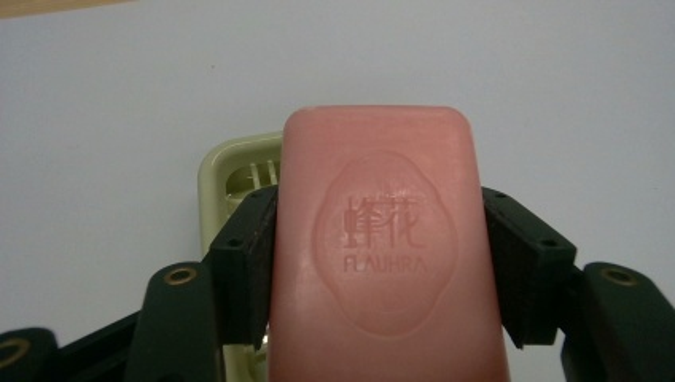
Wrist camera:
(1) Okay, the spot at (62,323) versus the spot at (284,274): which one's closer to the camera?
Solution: the spot at (284,274)
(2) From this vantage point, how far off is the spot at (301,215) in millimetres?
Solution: ~73 millimetres
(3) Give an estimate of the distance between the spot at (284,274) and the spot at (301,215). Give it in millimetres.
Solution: ~13 millimetres
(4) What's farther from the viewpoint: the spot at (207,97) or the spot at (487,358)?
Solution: the spot at (207,97)
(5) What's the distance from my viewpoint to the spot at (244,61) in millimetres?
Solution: ~240 millimetres
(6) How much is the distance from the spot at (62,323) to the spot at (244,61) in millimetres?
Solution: ~183 millimetres
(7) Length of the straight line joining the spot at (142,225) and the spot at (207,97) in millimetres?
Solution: ~91 millimetres
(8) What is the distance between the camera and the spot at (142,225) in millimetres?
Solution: ~180 millimetres
